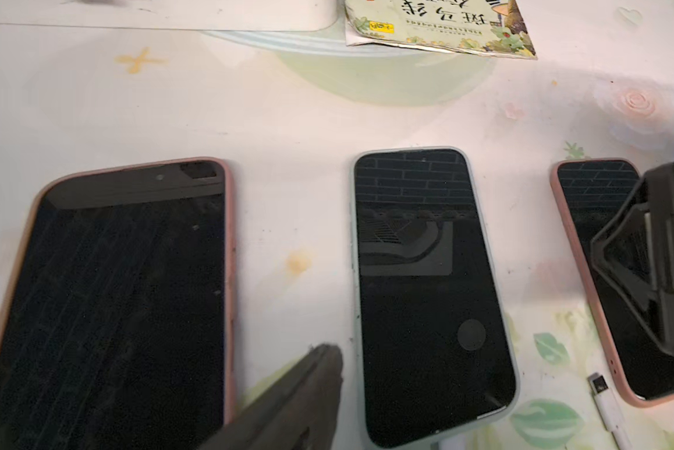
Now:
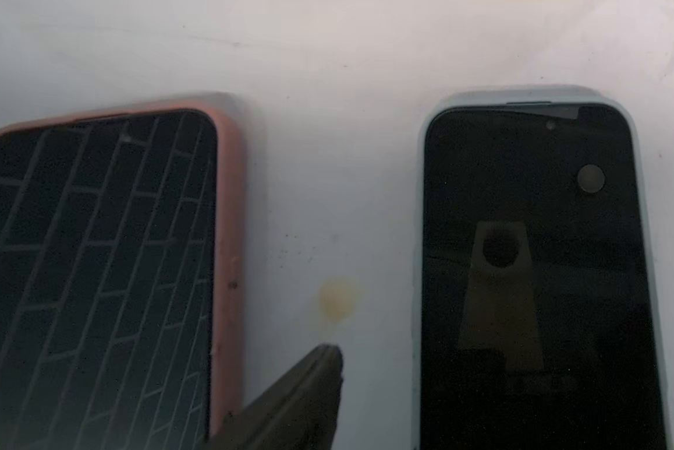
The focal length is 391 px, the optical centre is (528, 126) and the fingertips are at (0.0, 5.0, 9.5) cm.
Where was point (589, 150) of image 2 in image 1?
[445, 169]
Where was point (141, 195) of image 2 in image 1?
[173, 204]
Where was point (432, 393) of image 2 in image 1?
[365, 292]
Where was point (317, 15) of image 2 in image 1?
[278, 118]
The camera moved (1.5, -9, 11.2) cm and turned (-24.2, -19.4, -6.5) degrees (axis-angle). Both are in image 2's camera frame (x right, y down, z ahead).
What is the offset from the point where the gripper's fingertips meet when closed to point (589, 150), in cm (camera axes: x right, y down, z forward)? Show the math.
Same point in image 1: (445, 169)
Lens distortion: small
Without the rotation = (445, 169) rotated by (24.2, 19.4, 6.5) degrees = (585, -4)
Shift in y = -4 - 150 = -154 px
Pixels from centre = -4 - 126 = -130 px
Depth = (focal length * move down - pixels from centre * move ahead) / shift = (391 * (-9) - (-130) * 11.2) / (-154) = (-3519 - (-1456)) / (-154) = -2063 / (-154) = 13.4 cm
Right of the camera = (x - centre x) * depth / focal length = (589 - 528) * 13.4 / 391 = 2.1 cm
Down from the camera = (y - centre y) * depth / focal length = (150 - 126) * 13.4 / 391 = 0.8 cm
Offset = (right, down, depth) - fingertips = (2.1, 0.8, 13.4) - (0.0, 5.0, 9.5) = (2.1, -4.2, 3.9) cm
Between the fingers? no
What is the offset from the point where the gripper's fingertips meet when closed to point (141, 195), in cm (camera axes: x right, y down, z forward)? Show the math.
Same point in image 1: (173, 204)
Lens distortion: small
Without the rotation = (173, 204) rotated by (24.2, 19.4, 6.5) degrees = (362, 9)
Shift in x = 362 - 141 = 221 px
Pixels from centre = 362 - 528 = -166 px
Depth = (focal length * move right - pixels from centre * move ahead) / shift = (391 * 1.5 - (-166) * 11.2) / 221 = (586.5 - (-1859.2)) / 221 = 2445.7 / 221 = 11.1 cm
Right of the camera: about -11.0 cm
Down from the camera: about 1.8 cm
Offset = (right, down, depth) - fingertips = (-11.0, 1.8, 11.1) - (0.0, 5.0, 9.5) = (-11.0, -3.2, 1.6) cm
Between the fingers? no
